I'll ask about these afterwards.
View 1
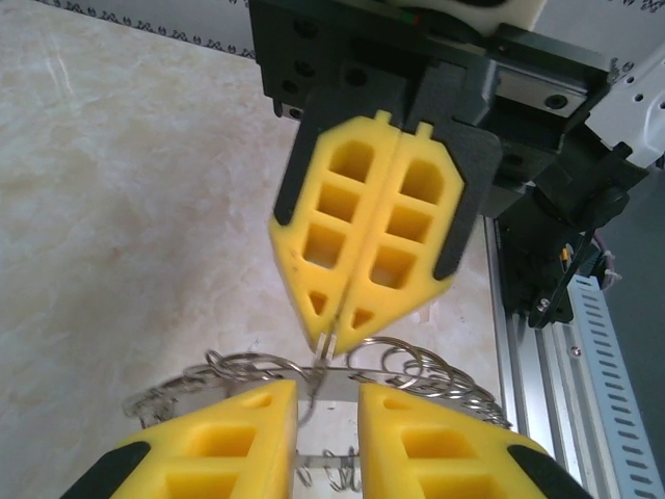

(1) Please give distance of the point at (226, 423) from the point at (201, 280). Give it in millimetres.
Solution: 308 millimetres
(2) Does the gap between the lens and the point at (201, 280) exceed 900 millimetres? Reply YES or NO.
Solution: NO
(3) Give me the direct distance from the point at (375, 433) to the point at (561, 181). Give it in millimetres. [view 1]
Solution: 370 millimetres
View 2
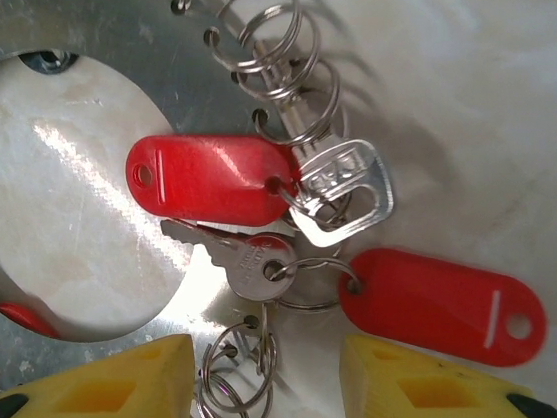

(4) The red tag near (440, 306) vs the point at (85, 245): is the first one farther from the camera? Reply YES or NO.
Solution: NO
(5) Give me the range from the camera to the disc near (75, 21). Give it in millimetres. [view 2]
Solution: 103 millimetres
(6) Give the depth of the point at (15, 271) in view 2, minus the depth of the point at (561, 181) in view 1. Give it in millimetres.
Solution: -235 millimetres
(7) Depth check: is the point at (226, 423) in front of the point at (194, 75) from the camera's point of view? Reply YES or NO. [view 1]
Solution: YES
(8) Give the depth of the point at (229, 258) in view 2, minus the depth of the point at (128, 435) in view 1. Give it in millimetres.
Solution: -174 millimetres
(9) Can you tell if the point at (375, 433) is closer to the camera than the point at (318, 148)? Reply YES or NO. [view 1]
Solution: YES
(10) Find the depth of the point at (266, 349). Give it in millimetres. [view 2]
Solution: 115 millimetres
